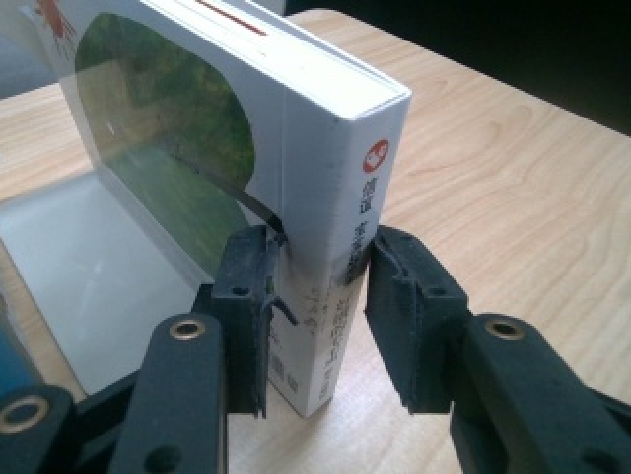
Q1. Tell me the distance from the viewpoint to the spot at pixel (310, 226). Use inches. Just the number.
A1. 3.3

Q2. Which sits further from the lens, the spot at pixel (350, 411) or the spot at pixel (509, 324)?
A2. spot at pixel (350, 411)

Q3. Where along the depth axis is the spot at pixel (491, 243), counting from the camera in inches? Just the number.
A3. 9.3

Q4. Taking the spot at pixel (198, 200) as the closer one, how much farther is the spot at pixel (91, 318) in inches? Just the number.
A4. 1.5

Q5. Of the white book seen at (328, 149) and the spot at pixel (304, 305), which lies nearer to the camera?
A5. white book seen at (328, 149)

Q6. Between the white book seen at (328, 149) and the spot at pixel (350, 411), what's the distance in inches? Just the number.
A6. 4.9

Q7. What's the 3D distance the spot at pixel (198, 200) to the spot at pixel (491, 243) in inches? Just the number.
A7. 6.5

